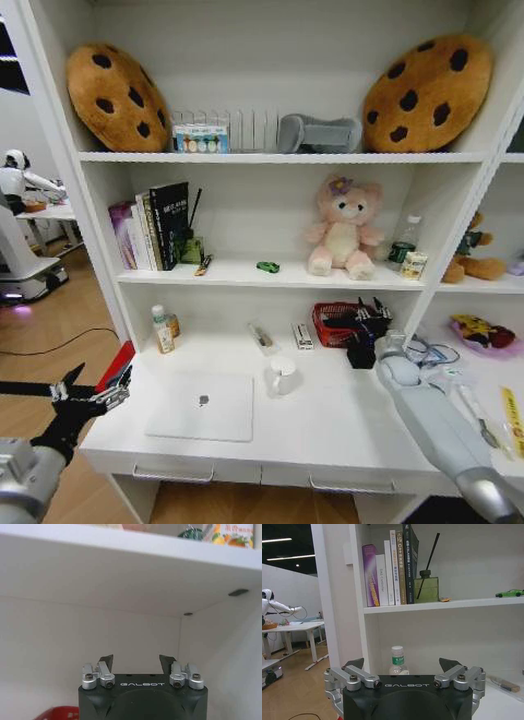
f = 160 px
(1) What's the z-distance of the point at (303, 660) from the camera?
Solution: Approx. 129.6 inches.
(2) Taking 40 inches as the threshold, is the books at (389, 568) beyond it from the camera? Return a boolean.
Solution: False
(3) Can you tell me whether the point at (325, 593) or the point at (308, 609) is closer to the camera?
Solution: The point at (325, 593).
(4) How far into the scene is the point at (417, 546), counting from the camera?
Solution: Approx. 26.2 inches.
